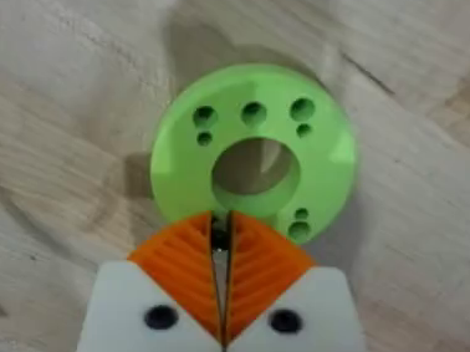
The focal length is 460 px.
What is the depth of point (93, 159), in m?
0.207
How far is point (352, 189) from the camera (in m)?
0.219
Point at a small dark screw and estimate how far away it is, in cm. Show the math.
Position in the image: (161, 319)
Opposite edges: (144, 317), (177, 317)
Size in the image = 177 - 144 = 33 px
Real size ≈ 1.0 cm
Distance = focal length * real size / size in the image = 460 * 1.0 / 33 = 13.9 cm
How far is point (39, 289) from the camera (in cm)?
24.3
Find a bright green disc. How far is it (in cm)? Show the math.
Position in the image: (251, 101)
Opposite edges: (158, 132), (354, 166)
Size in the image = sqrt((354 - 158)^2 + (166 - 132)^2) = 199 px
Real size ≈ 8.2 cm
Distance = focal length * real size / size in the image = 460 * 8.2 / 199 = 19.0 cm
